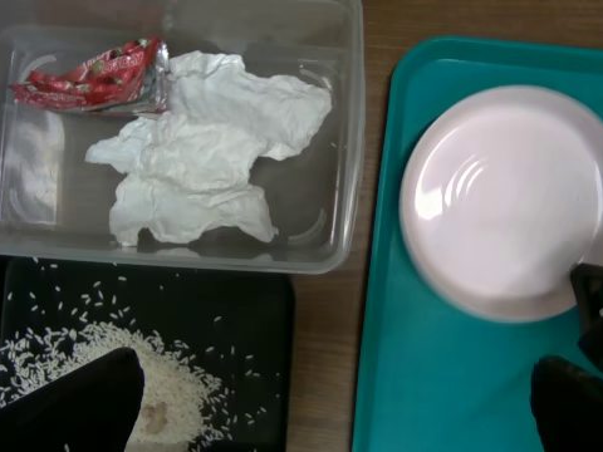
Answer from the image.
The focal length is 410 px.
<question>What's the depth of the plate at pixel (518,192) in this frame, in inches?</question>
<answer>The depth is 13.7 in.</answer>
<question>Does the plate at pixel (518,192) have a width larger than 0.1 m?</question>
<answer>yes</answer>
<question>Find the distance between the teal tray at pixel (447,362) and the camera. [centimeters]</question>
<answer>Close to 34.6 cm.</answer>
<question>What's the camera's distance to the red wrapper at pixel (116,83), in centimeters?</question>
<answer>31.7 cm.</answer>
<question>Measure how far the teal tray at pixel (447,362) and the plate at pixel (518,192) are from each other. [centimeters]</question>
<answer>Estimated: 15.6 cm.</answer>
